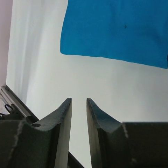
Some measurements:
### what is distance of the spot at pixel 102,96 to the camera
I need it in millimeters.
Roughly 284 mm.

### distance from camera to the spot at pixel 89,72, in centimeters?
30.5 cm or so.

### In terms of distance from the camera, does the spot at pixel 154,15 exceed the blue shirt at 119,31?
Nope.

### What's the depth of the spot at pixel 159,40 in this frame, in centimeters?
It's roughly 20.1 cm from the lens.

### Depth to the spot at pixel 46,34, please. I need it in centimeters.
Estimated at 41.3 cm.

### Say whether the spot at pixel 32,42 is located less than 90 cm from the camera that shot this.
Yep.

